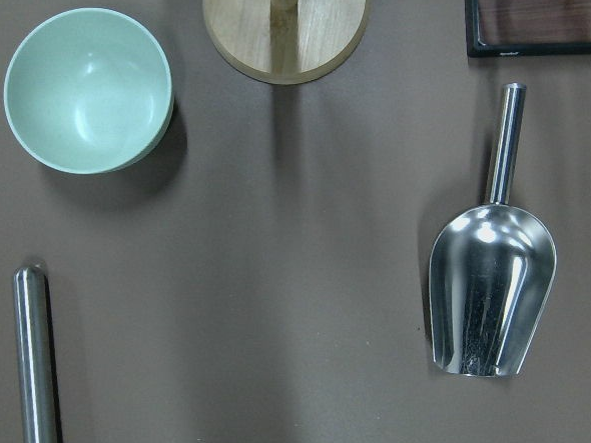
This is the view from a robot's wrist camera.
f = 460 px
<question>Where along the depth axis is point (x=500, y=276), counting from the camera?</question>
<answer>Roughly 14.4 inches.</answer>
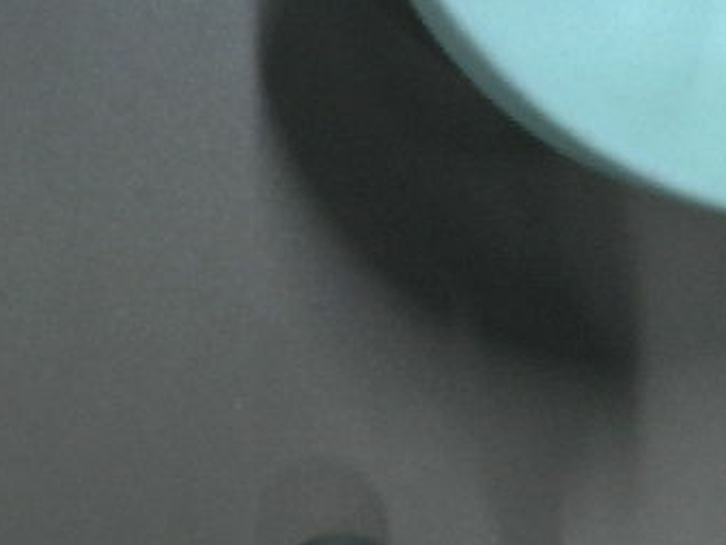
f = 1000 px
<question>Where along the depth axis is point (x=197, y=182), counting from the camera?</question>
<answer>Roughly 6.9 inches.</answer>
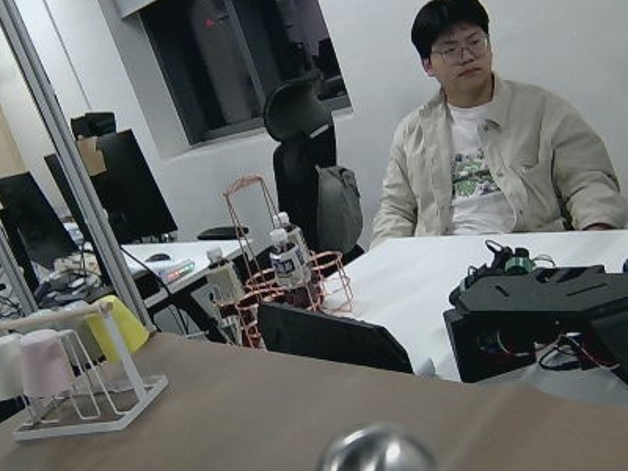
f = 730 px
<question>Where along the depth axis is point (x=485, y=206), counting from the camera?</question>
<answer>Roughly 75.3 inches.</answer>
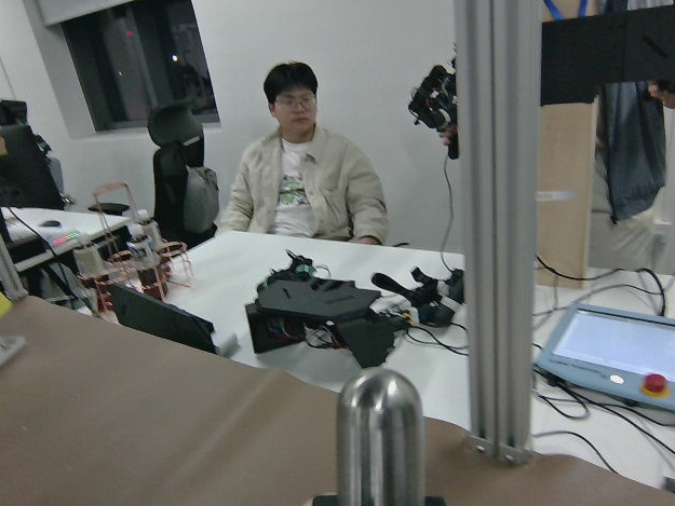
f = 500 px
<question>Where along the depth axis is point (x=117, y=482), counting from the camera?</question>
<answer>Roughly 25.1 inches.</answer>
